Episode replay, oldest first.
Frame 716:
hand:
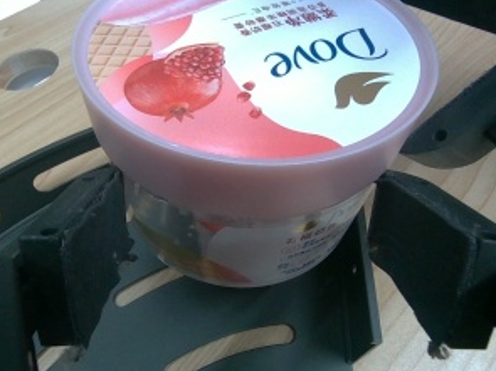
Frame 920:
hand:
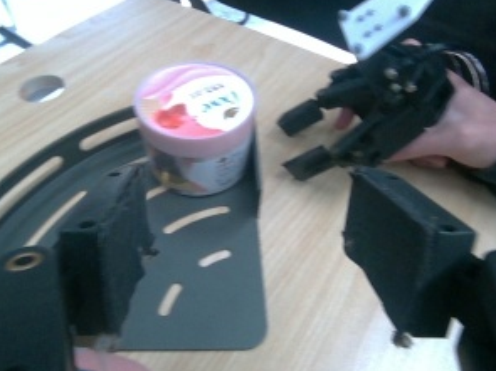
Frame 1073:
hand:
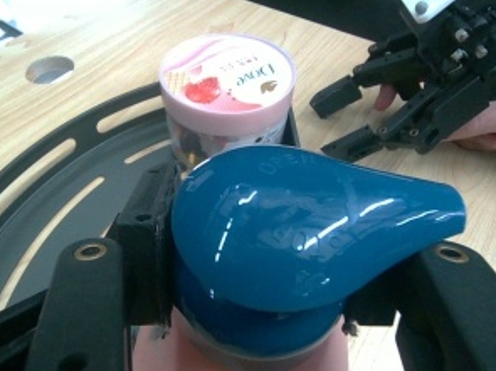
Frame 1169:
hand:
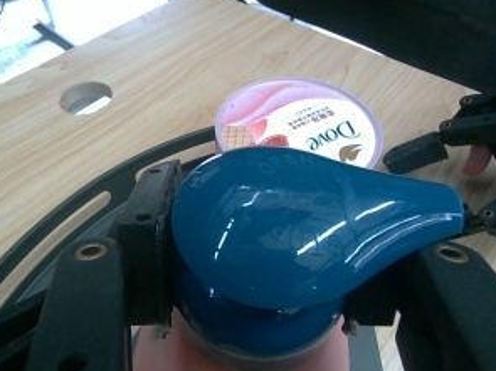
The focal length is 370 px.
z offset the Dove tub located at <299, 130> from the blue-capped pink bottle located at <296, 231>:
14 centimeters.
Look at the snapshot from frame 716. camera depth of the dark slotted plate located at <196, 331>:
16 centimeters.
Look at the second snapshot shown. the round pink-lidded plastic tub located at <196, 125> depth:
26 centimeters.
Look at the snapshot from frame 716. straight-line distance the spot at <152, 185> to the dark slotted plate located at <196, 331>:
10 centimeters.
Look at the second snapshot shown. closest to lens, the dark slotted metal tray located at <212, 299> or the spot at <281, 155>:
The dark slotted metal tray located at <212, 299>.
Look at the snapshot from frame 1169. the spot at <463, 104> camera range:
27 centimeters.
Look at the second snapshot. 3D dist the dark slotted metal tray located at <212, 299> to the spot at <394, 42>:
22 centimeters.
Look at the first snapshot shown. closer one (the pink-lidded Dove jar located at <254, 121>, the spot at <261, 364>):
The pink-lidded Dove jar located at <254, 121>.
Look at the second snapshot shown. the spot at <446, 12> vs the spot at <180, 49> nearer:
The spot at <180, 49>.
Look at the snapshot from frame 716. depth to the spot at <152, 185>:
8 centimeters.
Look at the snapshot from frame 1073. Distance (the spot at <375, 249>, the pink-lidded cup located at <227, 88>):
19 centimeters.
